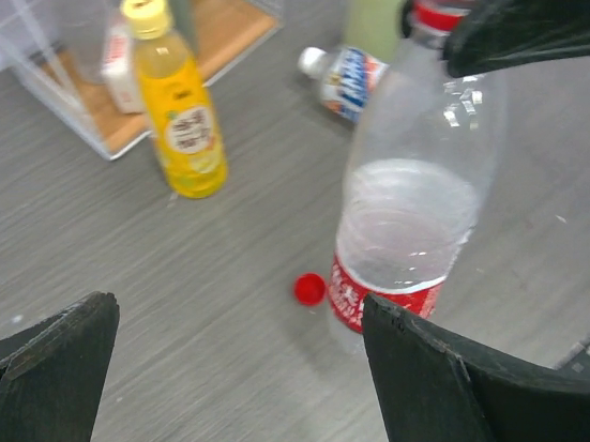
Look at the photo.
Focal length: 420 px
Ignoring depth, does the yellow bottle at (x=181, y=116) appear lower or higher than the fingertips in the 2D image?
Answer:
higher
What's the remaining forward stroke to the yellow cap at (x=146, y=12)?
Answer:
approx. 22.8cm
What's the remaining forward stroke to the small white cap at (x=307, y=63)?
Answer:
approx. 40.3cm
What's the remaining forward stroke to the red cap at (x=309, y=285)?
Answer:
approx. 16.2cm
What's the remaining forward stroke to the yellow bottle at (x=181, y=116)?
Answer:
approx. 23.6cm
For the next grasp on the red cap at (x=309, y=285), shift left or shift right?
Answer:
right
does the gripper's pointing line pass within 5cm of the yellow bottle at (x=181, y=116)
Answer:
no
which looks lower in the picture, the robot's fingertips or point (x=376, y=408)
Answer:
point (x=376, y=408)
